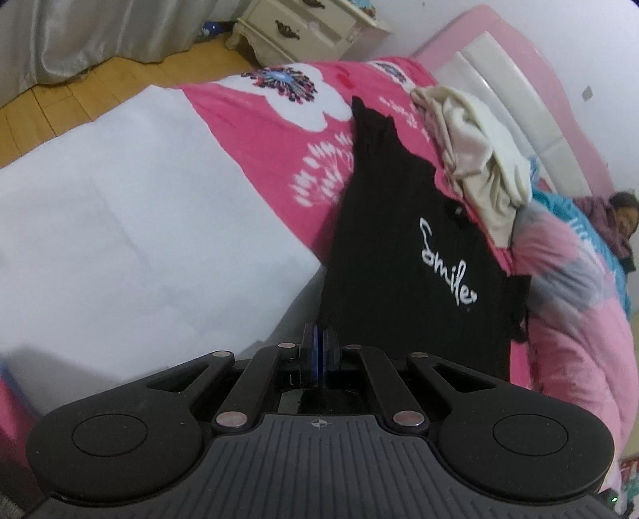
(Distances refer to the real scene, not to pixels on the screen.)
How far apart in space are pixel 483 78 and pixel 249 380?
1.490m

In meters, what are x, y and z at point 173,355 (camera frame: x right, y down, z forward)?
(-0.083, 0.052, 0.149)

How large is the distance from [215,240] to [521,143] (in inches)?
57.98

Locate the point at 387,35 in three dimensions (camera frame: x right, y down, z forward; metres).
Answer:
(0.318, -1.073, 1.088)

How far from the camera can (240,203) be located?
0.204 meters

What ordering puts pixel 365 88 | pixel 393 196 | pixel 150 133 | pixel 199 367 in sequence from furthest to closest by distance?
pixel 365 88, pixel 393 196, pixel 150 133, pixel 199 367

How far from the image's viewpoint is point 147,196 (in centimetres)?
16.4

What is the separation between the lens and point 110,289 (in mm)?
135

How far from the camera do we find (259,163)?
11.38 inches

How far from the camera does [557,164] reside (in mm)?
1055

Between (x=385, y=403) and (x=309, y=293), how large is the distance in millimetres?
160

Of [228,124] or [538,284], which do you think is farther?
[538,284]

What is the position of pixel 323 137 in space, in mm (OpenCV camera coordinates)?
(4, -168, 379)

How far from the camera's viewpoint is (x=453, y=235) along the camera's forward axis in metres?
0.508

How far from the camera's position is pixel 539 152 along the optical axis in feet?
3.524

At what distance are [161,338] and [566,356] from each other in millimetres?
726

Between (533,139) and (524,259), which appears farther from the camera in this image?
(533,139)

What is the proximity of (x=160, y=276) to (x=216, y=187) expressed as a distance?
7.5cm

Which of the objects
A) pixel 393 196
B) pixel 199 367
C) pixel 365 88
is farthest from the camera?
pixel 365 88

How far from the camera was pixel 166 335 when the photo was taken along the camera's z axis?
5.90 inches

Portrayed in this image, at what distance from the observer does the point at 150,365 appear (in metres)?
0.138

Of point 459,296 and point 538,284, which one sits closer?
point 459,296

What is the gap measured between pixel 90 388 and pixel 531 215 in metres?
0.923
